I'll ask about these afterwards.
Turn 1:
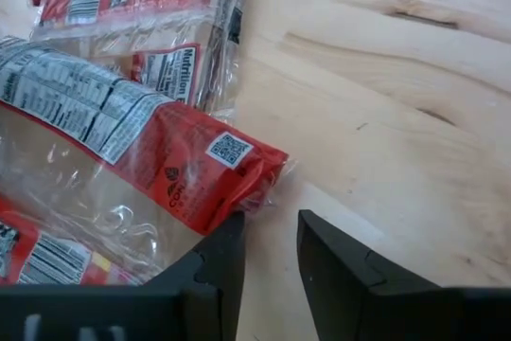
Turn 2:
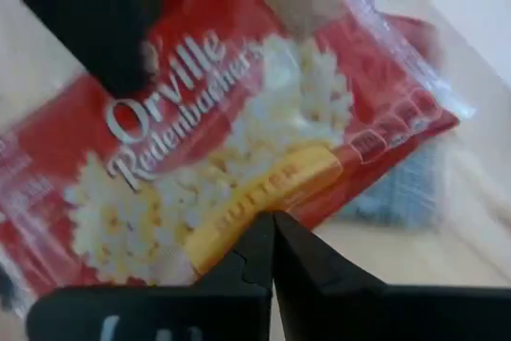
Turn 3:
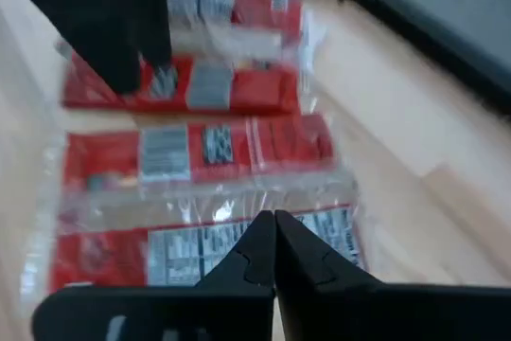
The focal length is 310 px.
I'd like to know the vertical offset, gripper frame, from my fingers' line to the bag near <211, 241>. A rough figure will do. 3 centimeters down
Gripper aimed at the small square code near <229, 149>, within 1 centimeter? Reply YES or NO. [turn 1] NO
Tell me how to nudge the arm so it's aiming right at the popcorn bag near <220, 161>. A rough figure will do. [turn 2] 2 centimeters left, 2 centimeters up
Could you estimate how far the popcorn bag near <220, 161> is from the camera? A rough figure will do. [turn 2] Approximately 11 centimeters
